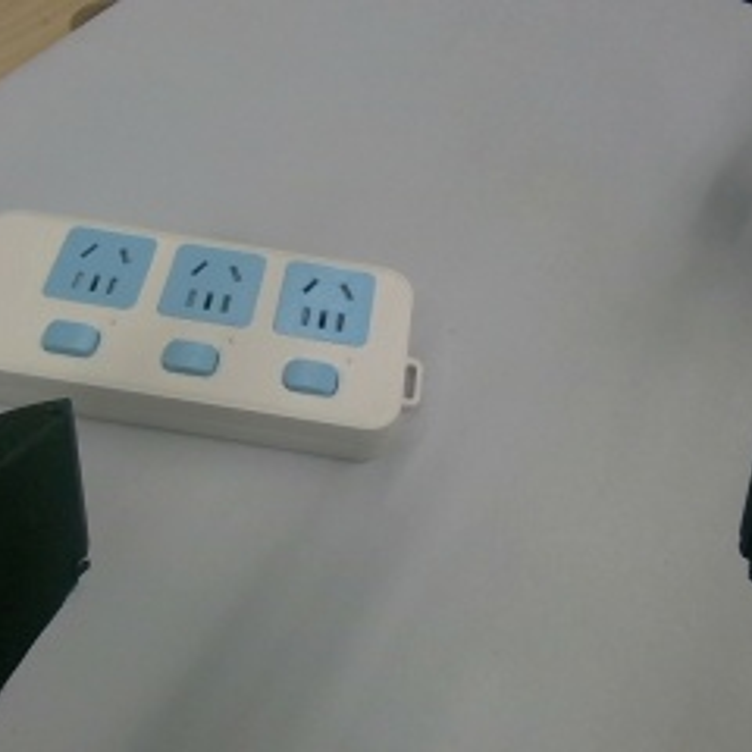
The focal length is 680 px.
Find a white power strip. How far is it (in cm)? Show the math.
Location: (211, 336)
Endpoints: (162, 427), (193, 239)
Apparent size = sqrt((193 - 162)^2 + (427 - 239)^2) = 191 px
True size ≈ 7.3 cm
Distance from the camera = focal length * true size / apparent size = 680 * 7.3 / 191 = 26.0 cm
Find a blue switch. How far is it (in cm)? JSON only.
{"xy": [308, 374], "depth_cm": 23.5}
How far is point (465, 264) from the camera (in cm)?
30.7
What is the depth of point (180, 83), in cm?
35.1
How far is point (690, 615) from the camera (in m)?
0.237
